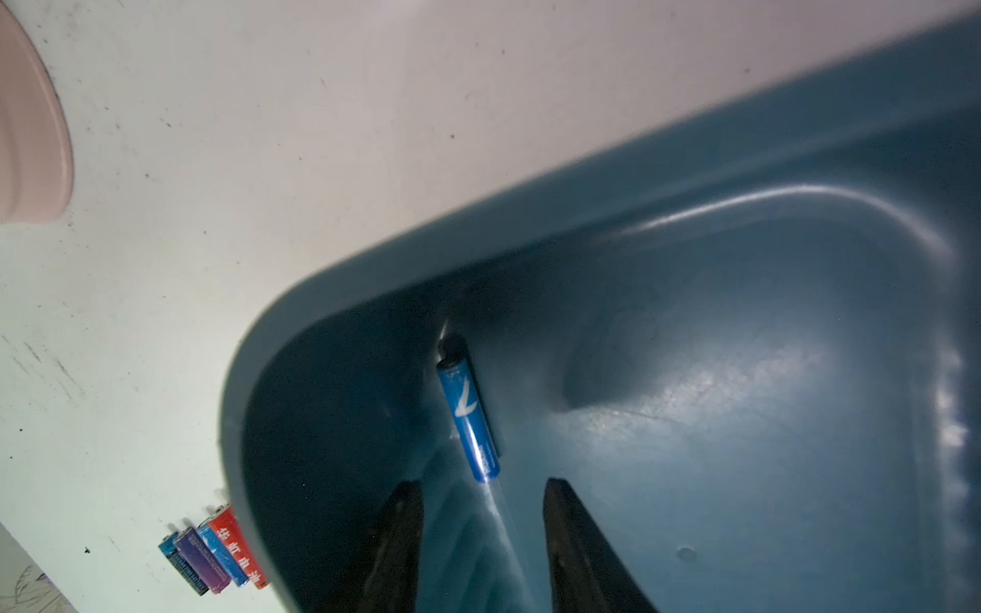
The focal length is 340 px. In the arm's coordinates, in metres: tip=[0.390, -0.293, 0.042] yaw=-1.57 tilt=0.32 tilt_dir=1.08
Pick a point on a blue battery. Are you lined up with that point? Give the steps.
Blue battery: at (451, 369)
Where the gripper would land: (509, 428)
Offset right in the picture ≈ -0.018 m
Offset up in the picture ≈ 0.023 m
Picture right, in the arm's axes = (cos(yaw), sin(yaw)) = (cos(-1.57), sin(-1.57)) = (0.001, -1.000)
Picture up, in the arm's axes = (-sin(yaw), cos(yaw)) = (1.000, 0.001)
Move = offset right * picture right + offset up * picture up = -0.018 * (0.001, -1.000) + 0.023 * (1.000, 0.001) = (0.023, 0.018) m
New position = tip + move = (0.390, -0.293) + (0.023, 0.018) = (0.413, -0.275) m
Length of the move = sqrt(0.023^2 + 0.018^2) = 0.029 m
Lined up (within 0.02 m)? 0.029 >= 0.02, so no
